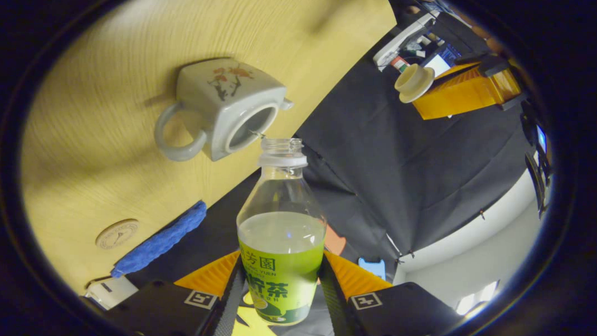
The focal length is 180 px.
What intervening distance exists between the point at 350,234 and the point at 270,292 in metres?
0.970

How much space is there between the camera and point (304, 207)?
10.5 centimetres

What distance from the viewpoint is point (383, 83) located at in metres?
0.754

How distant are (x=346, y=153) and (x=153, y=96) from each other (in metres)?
0.819

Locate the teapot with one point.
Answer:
(224, 108)

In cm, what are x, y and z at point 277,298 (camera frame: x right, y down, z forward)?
(-1.3, 10.8, 9.5)

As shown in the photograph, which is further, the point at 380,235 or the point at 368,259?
the point at 380,235

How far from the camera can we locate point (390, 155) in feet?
2.853

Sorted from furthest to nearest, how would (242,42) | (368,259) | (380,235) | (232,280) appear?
(380,235) → (368,259) → (242,42) → (232,280)

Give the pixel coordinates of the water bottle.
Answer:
(280, 231)

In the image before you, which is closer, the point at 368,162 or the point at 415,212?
the point at 368,162

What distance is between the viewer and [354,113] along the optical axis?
0.787 meters

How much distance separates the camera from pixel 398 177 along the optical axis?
2.956ft

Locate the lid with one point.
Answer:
(413, 82)

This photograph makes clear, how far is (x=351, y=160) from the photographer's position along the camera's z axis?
2.797ft

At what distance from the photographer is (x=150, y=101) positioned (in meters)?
0.098

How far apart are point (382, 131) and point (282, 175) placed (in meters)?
0.879

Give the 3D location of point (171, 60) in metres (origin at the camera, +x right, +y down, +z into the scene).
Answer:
(-0.092, -0.094, 0.083)

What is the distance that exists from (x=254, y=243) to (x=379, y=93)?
0.948 metres

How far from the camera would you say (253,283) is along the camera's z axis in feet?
0.326
